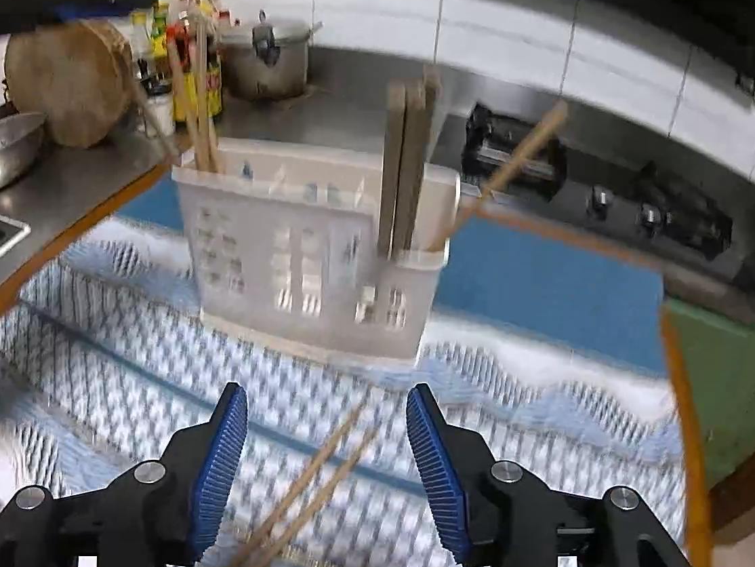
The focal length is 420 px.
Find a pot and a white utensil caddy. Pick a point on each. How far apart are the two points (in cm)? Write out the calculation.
Pot: pixel (266, 55), depth ≈ 72.6 cm
White utensil caddy: pixel (281, 233), depth ≈ 26.8 cm
Gap across the image ≈ 43.2 cm
Depth gap = 72.6 - 26.8 = 45.8 cm
Distance = sqrt(gap across the image^2 + depth gap^2) = sqrt(43.2^2 + 45.8^2) = 63.0 cm
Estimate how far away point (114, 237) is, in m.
0.46
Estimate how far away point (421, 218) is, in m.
0.30
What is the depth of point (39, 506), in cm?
6.4
